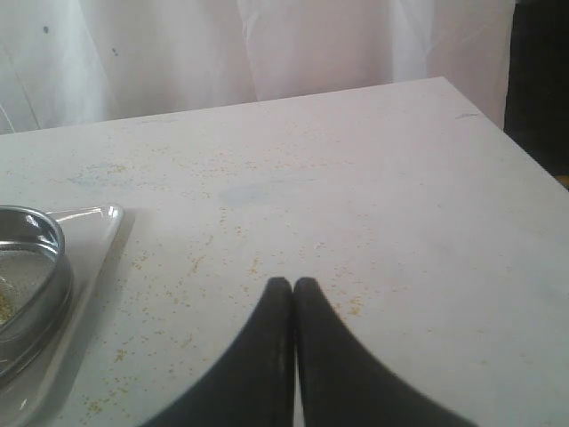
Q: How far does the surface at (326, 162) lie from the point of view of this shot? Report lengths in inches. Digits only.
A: 20.2
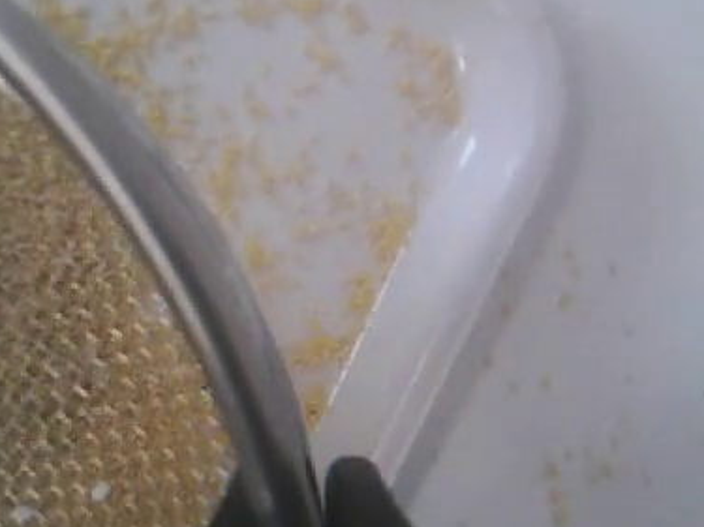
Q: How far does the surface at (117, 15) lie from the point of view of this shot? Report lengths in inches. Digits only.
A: 6.7
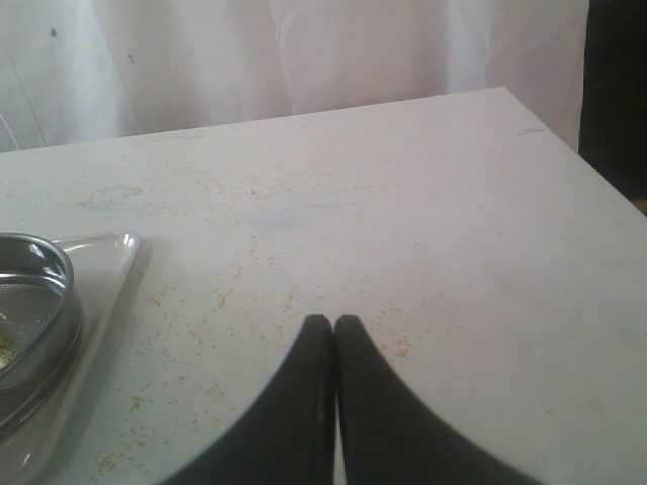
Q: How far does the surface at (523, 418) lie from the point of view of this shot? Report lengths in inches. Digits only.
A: 10.8
